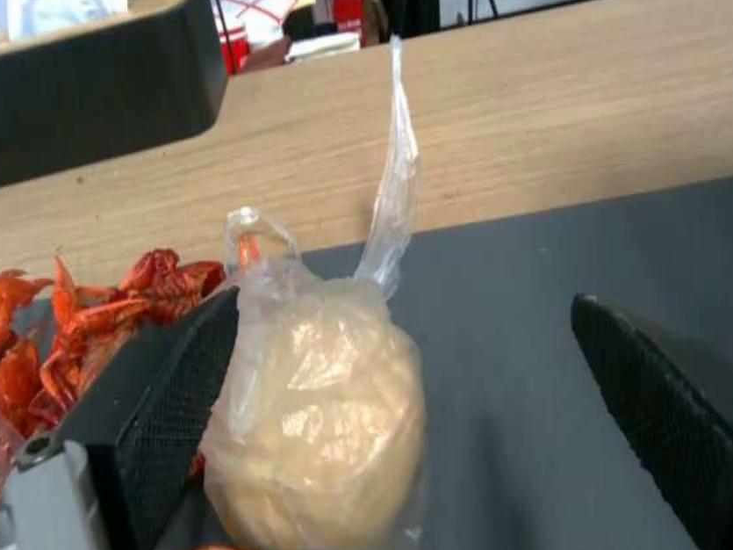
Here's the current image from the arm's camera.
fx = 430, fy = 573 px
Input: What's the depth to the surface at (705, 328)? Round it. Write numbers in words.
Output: eighteen centimetres
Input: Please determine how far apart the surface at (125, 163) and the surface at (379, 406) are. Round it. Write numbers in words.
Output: thirty-four centimetres
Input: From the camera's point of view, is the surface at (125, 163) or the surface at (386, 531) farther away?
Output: the surface at (125, 163)
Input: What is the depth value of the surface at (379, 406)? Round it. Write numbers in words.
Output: fourteen centimetres
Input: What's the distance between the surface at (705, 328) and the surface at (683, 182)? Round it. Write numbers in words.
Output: nine centimetres
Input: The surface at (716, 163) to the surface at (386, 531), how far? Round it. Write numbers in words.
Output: twenty-four centimetres
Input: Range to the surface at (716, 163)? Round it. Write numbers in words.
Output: twenty-four centimetres
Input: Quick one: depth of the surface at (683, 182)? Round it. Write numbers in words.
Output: twenty-four centimetres
